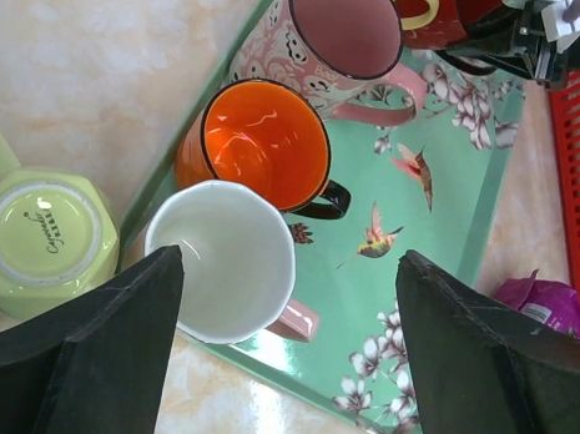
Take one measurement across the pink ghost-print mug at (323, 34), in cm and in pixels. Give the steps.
Physical span ≈ 10.8 cm
Endpoints: (267, 11), (414, 71)
Span in pixels = √((414 − 267)² + (71 − 11)²) = 159 px
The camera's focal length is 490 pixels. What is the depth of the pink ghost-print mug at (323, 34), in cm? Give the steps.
Depth = focal length × physical span ÷ span in pixels = 490 × 10.8 ÷ 159 = 33.3 cm
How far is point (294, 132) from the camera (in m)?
0.341
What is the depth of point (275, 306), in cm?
25.9
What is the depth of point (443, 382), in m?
0.103
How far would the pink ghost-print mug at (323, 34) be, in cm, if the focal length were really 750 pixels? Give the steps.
Depth = focal length × physical span ÷ span in pixels = 750 × 10.8 ÷ 159 = 50.9 cm
